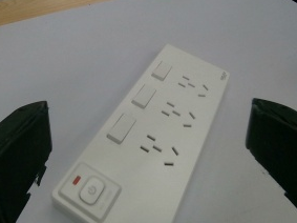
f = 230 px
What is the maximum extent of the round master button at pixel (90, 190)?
About 0.018 m
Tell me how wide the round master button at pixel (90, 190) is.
About 0.012 m
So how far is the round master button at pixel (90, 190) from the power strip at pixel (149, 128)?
About 0.073 m
